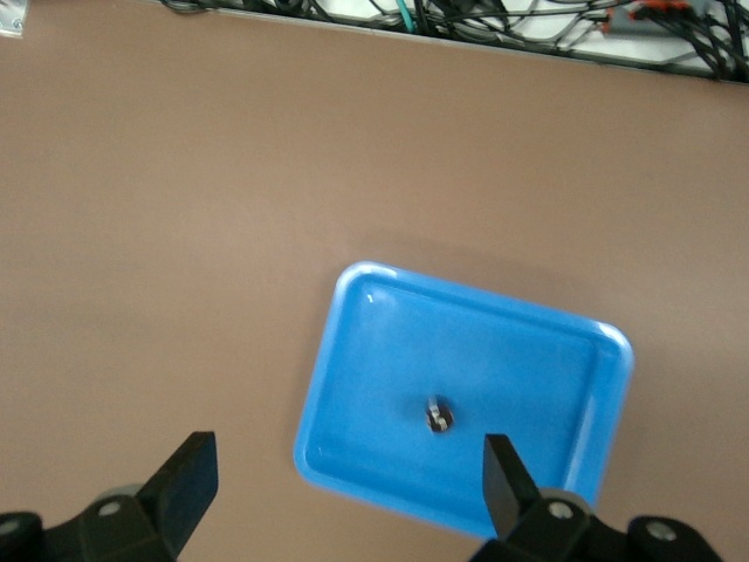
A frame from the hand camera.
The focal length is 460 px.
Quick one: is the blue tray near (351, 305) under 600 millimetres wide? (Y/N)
Y
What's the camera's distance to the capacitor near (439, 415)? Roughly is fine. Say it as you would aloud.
four hundred ninety-six millimetres
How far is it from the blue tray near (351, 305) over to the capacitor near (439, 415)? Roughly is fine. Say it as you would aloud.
one hundred fifty-nine millimetres
